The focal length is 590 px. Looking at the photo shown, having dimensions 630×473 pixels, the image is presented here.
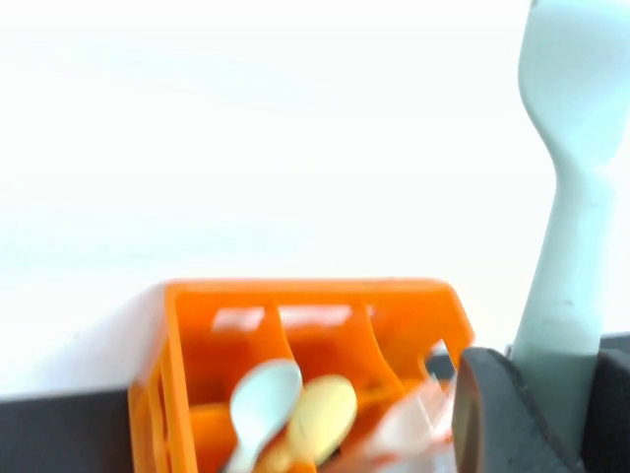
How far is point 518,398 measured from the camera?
91 millimetres

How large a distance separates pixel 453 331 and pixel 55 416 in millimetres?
290

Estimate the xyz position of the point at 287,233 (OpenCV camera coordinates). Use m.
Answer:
(-0.017, -0.009, 0.426)

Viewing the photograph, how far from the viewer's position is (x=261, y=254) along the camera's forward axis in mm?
424

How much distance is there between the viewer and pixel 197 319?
41.4 cm

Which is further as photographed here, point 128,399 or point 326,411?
point 128,399

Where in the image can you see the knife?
(571, 197)

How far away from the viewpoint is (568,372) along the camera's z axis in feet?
0.342

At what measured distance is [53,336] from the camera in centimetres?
40.0

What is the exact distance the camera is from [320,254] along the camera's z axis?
1.450ft

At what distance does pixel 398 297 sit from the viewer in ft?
1.488

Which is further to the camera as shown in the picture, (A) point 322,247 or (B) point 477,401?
(A) point 322,247

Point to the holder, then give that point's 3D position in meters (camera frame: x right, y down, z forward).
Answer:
(306, 288), at (-0.003, 0.031, 0.430)

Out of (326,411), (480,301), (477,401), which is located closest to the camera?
(477,401)

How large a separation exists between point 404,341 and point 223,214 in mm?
181

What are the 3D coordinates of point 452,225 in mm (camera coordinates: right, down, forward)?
(113, -16, 478)

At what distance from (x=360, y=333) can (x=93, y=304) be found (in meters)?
0.191

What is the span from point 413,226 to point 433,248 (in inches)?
1.21

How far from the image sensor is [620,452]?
87mm
